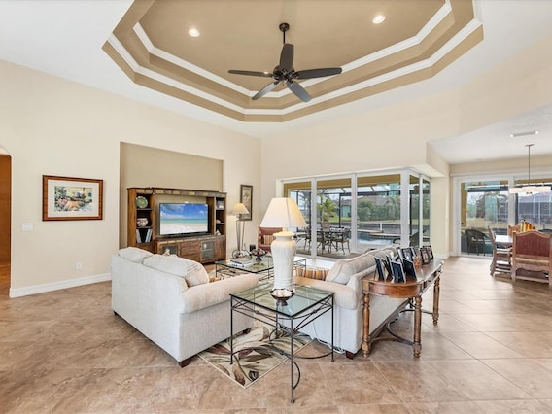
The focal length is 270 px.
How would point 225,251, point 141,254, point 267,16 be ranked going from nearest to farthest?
1. point 141,254
2. point 267,16
3. point 225,251

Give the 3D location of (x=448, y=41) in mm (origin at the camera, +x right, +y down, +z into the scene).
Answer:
(2489, -2400, 3976)

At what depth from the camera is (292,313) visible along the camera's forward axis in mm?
1979

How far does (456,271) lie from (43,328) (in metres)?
7.19

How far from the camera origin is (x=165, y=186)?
5949 mm

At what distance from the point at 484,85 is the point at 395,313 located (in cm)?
390

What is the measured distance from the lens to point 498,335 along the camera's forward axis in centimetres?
300

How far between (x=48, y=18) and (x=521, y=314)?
6858 mm

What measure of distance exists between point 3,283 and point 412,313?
21.5 ft

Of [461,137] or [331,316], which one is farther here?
[461,137]

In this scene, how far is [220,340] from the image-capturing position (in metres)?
2.58

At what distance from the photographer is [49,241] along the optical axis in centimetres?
422

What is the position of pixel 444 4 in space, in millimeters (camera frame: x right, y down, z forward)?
(2189, -2640, 3575)

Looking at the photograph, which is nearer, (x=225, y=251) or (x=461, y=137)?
(x=461, y=137)

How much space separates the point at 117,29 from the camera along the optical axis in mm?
3650

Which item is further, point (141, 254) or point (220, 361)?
point (141, 254)

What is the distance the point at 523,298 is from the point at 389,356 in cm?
320

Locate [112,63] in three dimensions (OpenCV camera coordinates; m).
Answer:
(-2.46, -2.15, 3.94)

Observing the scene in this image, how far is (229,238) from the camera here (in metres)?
7.01

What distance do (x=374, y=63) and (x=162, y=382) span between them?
5.52 metres

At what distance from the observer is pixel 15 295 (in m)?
3.84

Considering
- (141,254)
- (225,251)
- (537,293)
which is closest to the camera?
(141,254)

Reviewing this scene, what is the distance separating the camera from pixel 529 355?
261cm
